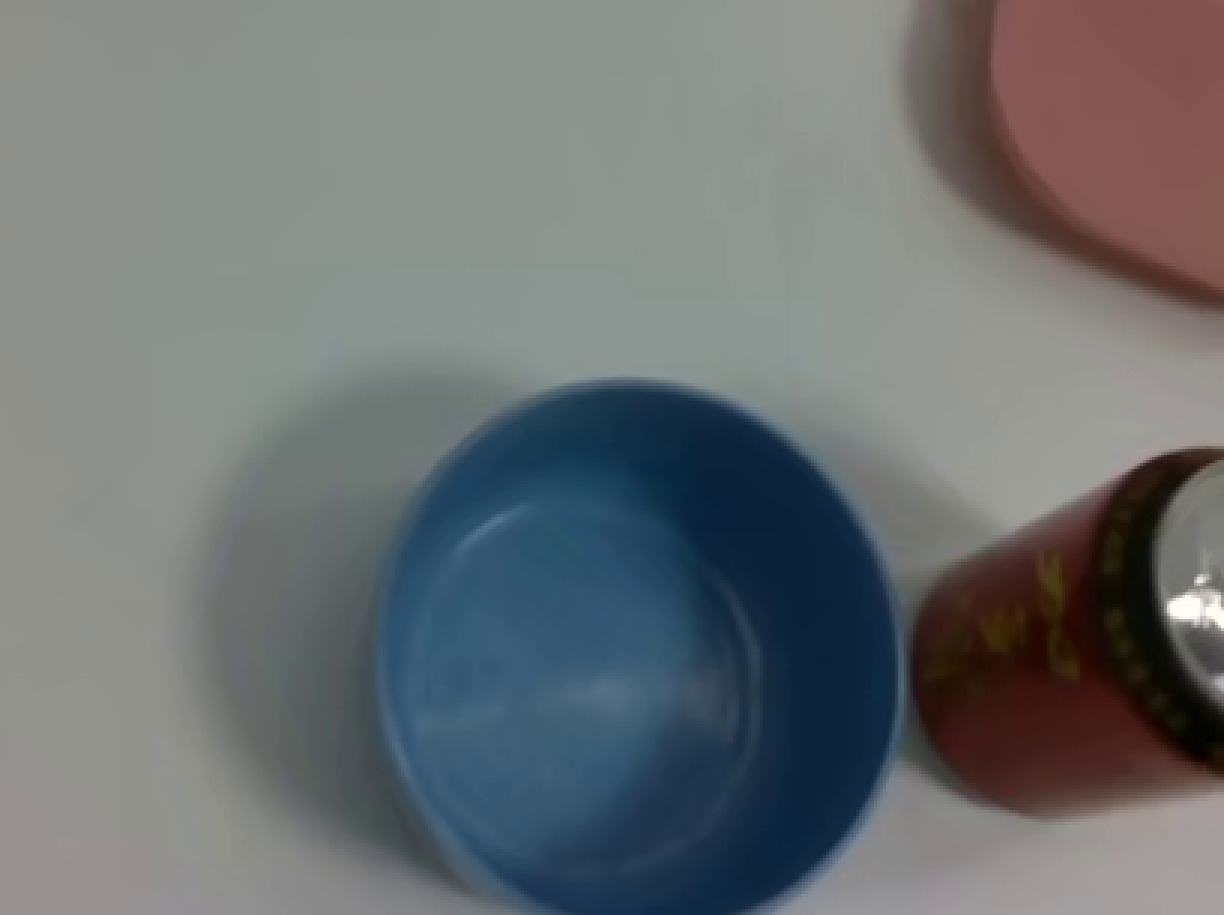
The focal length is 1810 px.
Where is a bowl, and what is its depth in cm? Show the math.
Position in the image: (638, 626)
Opposite edges: (378, 656), (902, 656)
Apparent size = 902 − 378 = 524 px
Physical size ≈ 11.2 cm
Distance = focal length × physical size ÷ apparent size = 1810 × 11.2 ÷ 524 = 38.7 cm
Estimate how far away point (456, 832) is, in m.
0.383
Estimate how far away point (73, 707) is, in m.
0.375
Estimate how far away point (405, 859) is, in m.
0.377
